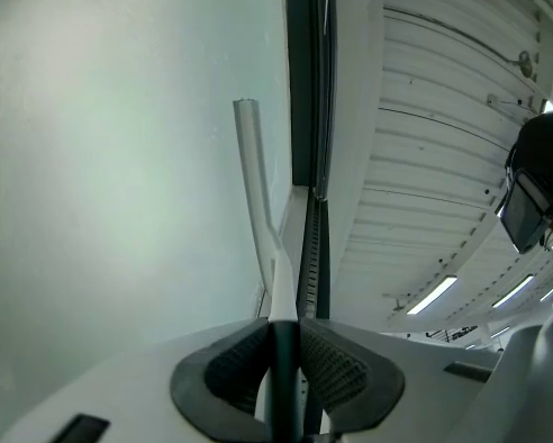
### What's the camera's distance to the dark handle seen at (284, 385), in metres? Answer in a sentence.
The dark handle seen at (284, 385) is at a depth of 0.078 m.

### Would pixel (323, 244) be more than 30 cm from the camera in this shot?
Yes.

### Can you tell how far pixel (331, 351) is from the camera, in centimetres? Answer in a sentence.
The estimated depth of pixel (331, 351) from the camera is 6.6 cm.

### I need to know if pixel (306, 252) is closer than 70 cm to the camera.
Yes.

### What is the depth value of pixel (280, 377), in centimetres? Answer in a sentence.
Pixel (280, 377) appears at a camera distance of 8.1 cm.

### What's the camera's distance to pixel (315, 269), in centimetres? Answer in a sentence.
Pixel (315, 269) has a depth from the camera of 30.3 cm.

